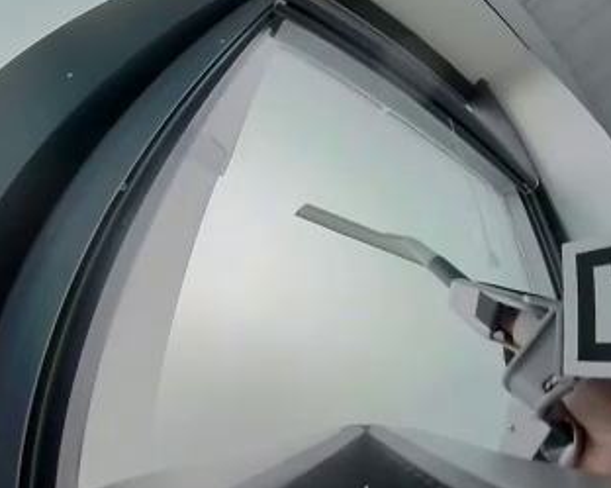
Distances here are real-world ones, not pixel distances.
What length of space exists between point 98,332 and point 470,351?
1.404ft

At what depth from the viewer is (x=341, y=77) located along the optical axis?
576 millimetres

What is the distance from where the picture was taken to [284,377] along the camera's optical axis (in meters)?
0.237

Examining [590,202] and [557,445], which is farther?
[590,202]

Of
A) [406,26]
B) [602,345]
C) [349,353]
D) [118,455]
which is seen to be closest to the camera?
[602,345]

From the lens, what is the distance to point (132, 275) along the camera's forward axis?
22.7cm

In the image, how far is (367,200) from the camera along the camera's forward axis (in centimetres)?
41.6

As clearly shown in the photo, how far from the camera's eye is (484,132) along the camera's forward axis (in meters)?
0.600

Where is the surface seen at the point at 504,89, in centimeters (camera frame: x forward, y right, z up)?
(100.6, 78.5, 68.4)

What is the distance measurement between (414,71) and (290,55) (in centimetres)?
24.0

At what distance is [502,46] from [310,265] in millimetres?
1359

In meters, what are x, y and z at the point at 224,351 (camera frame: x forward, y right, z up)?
(0.228, -0.067, -0.084)

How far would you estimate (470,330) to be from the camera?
1.255 feet

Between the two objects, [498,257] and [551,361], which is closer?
[551,361]

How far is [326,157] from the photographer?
0.421 metres

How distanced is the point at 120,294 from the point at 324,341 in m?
0.178

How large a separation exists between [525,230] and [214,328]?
2.552 feet

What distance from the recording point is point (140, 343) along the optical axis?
0.204 meters

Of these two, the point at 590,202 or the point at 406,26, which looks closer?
the point at 590,202

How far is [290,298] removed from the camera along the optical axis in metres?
0.280

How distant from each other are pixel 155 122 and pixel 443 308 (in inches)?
15.30

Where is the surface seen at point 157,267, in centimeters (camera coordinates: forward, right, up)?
(24.0, -12.2, -1.7)

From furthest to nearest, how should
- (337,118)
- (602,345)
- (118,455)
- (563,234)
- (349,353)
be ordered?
(563,234) → (337,118) → (349,353) → (118,455) → (602,345)
